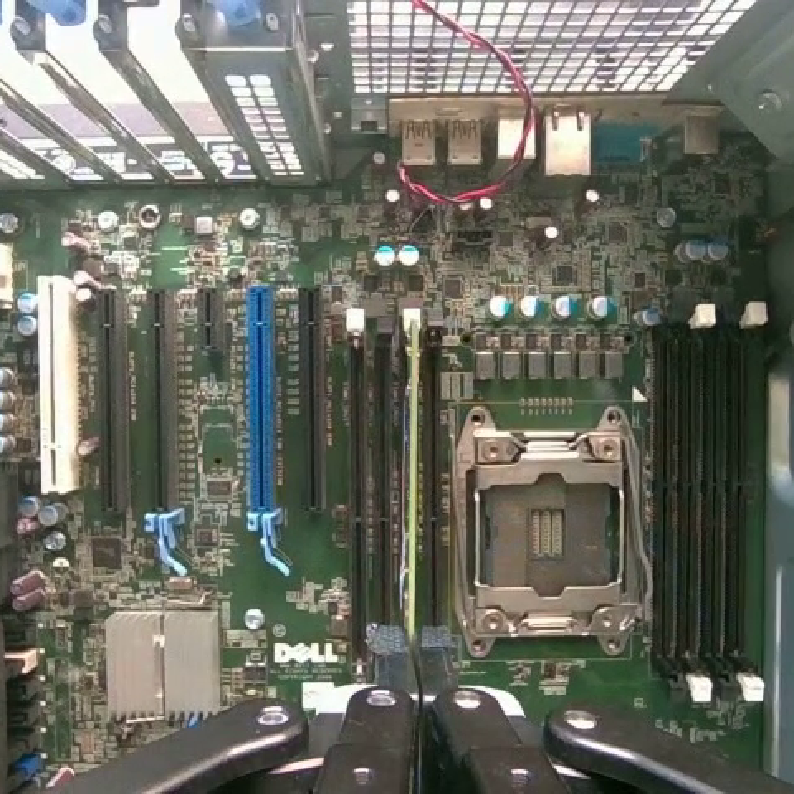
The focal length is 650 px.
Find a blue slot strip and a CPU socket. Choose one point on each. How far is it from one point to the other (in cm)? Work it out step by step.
Blue slot strip: at (260, 406), depth ≈ 26.7 cm
CPU socket: at (543, 521), depth ≈ 27.1 cm
Difference across the image ≈ 12.6 cm
Depth difference = 27.1 - 26.7 = 0.4 cm
Total distance = √(difference across the image² + depth difference²) = √(12.6² + 0.4²) = 12.6 cm
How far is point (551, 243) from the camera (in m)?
0.270
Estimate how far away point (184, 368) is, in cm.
27.3
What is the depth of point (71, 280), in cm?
26.9
